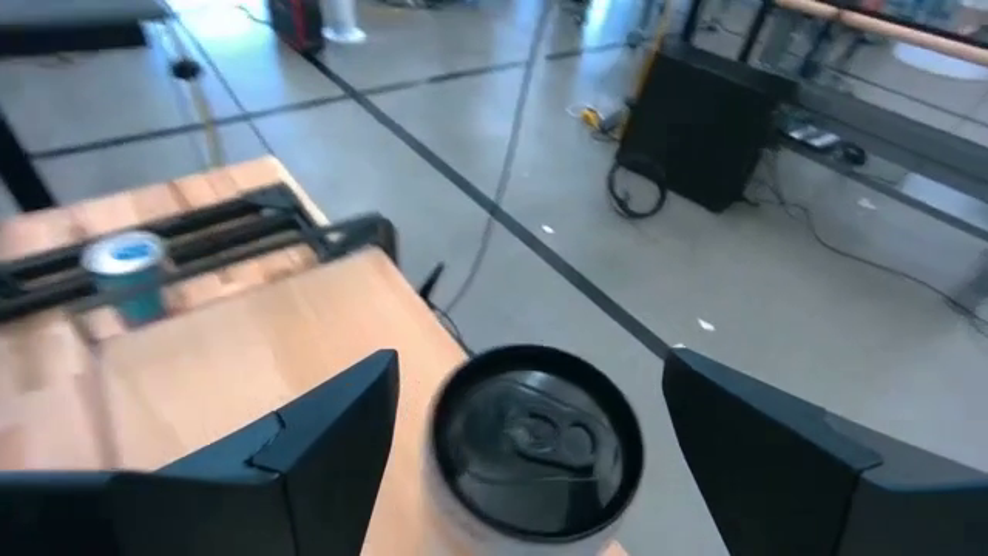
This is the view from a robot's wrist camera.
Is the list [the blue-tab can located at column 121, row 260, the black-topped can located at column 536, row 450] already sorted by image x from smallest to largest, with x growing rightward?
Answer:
yes
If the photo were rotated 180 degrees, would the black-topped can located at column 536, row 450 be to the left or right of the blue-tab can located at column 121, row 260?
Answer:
left
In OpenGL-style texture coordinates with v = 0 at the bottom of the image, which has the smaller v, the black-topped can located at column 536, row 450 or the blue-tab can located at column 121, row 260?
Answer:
the black-topped can
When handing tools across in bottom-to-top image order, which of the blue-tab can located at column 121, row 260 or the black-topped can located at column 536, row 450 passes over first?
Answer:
the black-topped can
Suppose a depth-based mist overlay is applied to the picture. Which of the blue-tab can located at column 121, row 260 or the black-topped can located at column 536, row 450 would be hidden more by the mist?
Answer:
the blue-tab can
